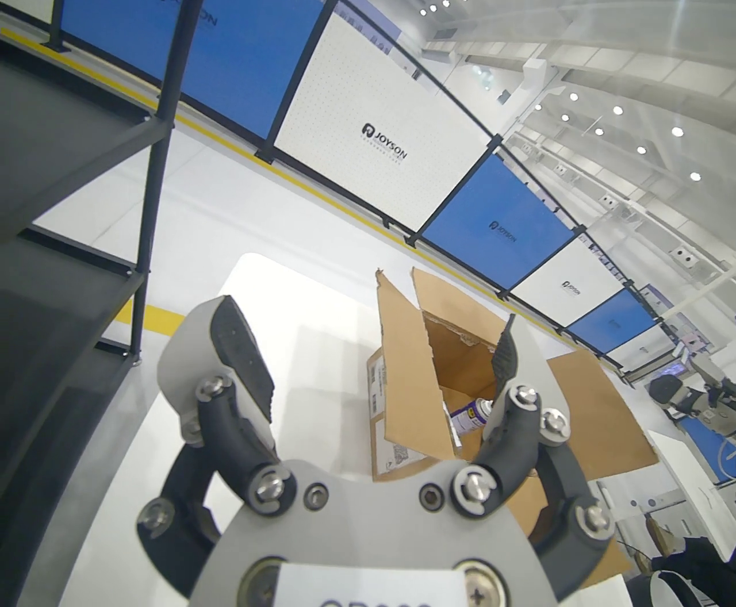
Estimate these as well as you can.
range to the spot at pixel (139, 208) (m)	1.153
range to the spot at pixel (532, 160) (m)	5.664
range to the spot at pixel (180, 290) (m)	1.045
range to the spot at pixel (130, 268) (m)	0.570
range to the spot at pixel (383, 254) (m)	2.256
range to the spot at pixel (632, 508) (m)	1.190
